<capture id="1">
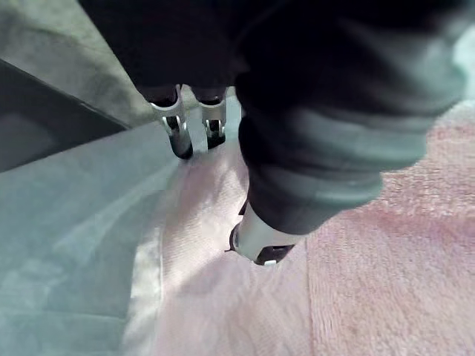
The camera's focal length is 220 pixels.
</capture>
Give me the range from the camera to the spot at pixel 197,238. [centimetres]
15.8
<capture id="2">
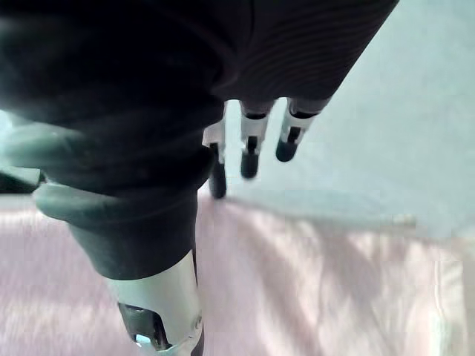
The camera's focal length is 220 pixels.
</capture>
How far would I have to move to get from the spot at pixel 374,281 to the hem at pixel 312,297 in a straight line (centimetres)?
5.6
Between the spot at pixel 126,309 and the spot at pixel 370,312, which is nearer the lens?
spot at pixel 126,309
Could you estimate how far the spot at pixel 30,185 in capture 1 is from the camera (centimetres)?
22.0
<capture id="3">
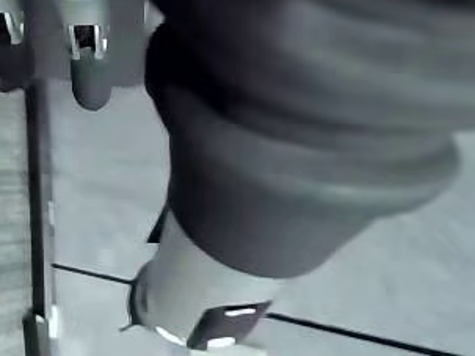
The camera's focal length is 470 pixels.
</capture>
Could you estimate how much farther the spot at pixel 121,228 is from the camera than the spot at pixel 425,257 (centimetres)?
20.9
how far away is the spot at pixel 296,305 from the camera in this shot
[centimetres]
38.1
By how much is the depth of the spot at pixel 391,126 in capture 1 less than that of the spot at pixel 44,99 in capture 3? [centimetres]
59.2
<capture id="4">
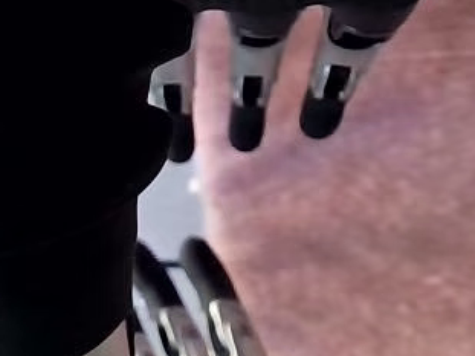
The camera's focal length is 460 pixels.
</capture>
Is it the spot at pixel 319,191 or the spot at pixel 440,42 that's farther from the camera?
spot at pixel 319,191
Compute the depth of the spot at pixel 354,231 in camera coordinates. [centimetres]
26.2
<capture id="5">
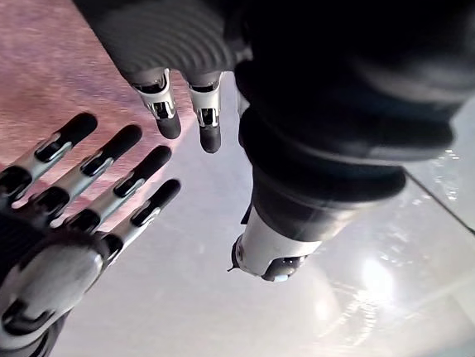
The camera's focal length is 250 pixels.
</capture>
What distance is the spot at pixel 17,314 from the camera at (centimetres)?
11.1
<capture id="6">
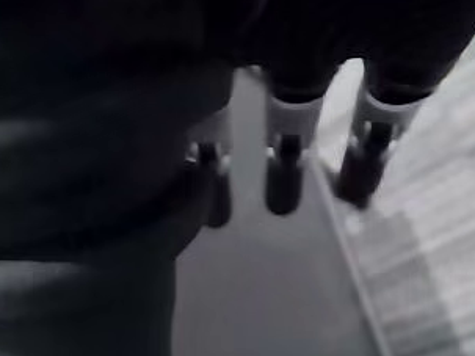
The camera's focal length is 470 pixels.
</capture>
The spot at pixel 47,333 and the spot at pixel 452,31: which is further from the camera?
spot at pixel 452,31
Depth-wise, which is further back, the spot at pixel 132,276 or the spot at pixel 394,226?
spot at pixel 394,226
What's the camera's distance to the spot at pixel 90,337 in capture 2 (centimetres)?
17.9
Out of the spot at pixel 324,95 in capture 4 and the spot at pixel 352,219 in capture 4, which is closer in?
spot at pixel 324,95 in capture 4
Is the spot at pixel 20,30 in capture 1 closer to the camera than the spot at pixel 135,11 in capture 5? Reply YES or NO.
NO
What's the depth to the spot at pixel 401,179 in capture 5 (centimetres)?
6.3
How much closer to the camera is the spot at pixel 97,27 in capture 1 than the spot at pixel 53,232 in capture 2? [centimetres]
13.7
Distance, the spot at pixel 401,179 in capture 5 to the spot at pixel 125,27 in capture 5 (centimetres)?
8.3
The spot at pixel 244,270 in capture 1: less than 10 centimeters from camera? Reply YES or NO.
NO
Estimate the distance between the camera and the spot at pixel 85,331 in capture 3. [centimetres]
58.8
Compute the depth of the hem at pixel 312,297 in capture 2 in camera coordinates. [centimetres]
18.9
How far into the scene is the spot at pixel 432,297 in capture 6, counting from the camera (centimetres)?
61.8
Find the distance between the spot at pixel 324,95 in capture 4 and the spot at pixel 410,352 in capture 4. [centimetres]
16.4
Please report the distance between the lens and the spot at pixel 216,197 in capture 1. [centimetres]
16.1
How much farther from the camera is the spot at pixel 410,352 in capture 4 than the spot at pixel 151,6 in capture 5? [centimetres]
18.8
